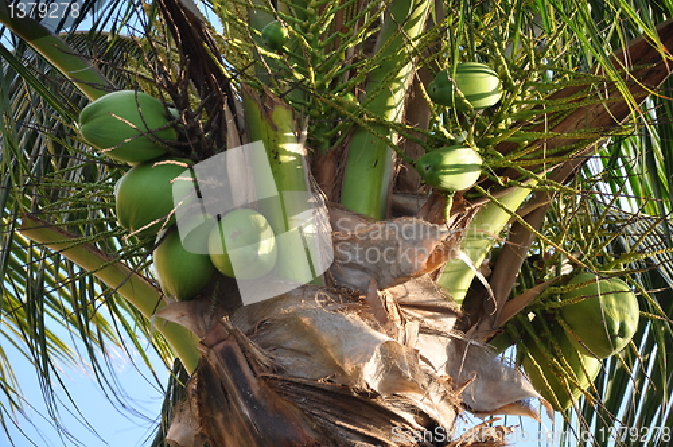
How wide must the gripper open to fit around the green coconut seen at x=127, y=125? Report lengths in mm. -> 159 mm
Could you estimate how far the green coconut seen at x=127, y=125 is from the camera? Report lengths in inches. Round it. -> 91 in
